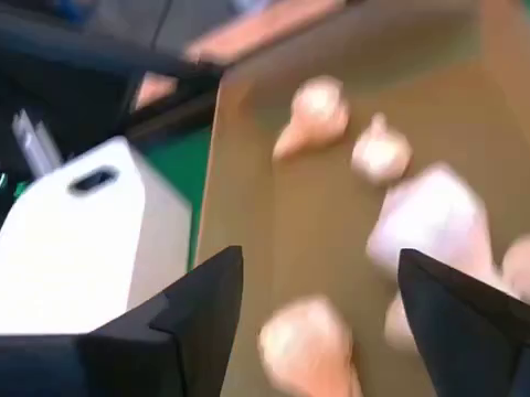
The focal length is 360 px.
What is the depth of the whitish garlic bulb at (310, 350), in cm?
18.4
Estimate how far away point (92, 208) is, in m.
0.301
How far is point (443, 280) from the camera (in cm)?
8.3
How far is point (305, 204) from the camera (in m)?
0.256
